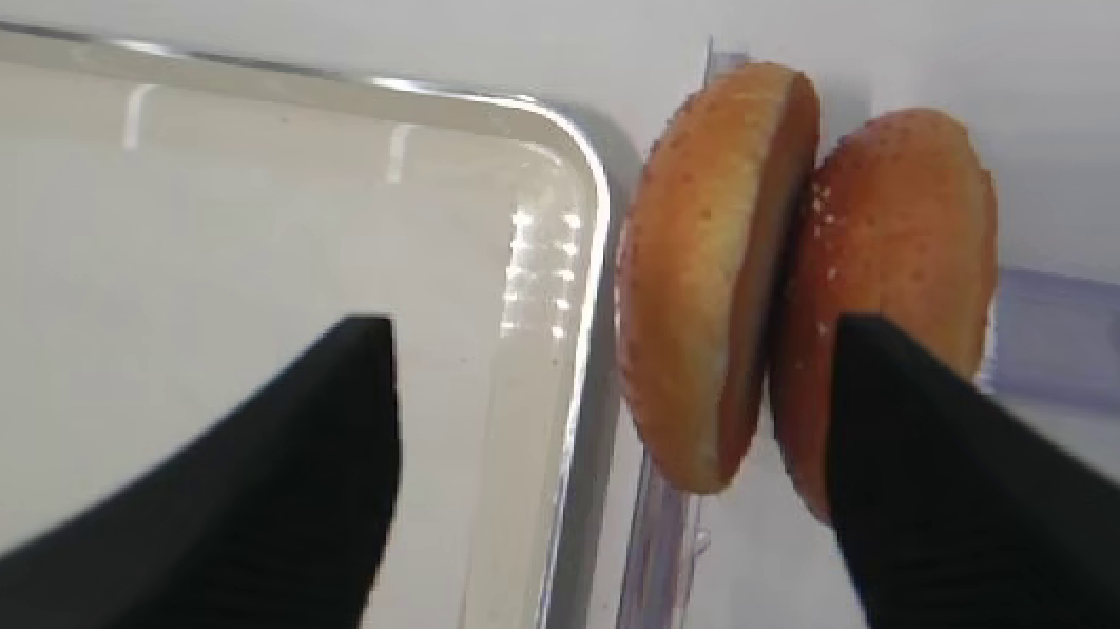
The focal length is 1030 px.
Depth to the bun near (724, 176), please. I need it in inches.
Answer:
Roughly 7.4 in.
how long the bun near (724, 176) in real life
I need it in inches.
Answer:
Looks like 3.2 in.
